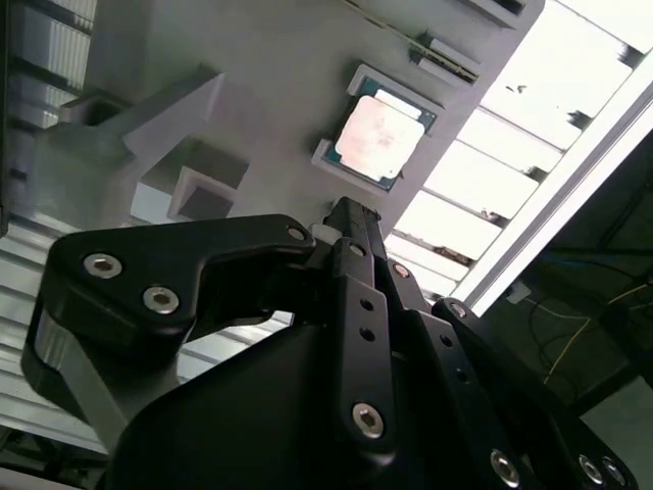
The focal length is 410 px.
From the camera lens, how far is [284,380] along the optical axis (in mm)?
73

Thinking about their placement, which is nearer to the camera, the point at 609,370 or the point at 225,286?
the point at 225,286

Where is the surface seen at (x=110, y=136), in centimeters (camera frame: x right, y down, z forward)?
(-7.1, -3.5, 13.2)

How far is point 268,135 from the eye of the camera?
25.4 cm

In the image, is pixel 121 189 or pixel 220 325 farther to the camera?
pixel 121 189

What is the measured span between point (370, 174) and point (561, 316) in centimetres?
140.4

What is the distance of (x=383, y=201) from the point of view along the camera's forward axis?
0.276 meters

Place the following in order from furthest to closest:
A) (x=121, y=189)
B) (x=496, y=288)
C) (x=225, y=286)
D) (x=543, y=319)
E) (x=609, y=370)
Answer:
1. (x=609, y=370)
2. (x=543, y=319)
3. (x=496, y=288)
4. (x=121, y=189)
5. (x=225, y=286)

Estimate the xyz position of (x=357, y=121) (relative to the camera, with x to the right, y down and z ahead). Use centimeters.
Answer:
(1.9, -7.0, 23.3)

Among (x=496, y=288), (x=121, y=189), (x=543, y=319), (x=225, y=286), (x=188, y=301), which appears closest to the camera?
(x=188, y=301)

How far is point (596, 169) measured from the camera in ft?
0.861

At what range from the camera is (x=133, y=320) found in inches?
2.56

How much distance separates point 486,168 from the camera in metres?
0.267

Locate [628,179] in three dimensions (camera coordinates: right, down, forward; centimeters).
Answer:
(82.5, -17.4, 108.7)

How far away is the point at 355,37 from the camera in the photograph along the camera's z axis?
0.733ft

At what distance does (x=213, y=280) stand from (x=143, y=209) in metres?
0.229

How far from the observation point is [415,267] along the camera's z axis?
0.312m

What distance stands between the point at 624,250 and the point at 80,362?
134.1 cm

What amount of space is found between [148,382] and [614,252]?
4.398ft

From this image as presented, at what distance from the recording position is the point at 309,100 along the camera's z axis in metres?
0.243

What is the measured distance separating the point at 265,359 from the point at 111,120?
11.3 cm

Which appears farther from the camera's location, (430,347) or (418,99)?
(418,99)

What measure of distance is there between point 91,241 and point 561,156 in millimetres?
277
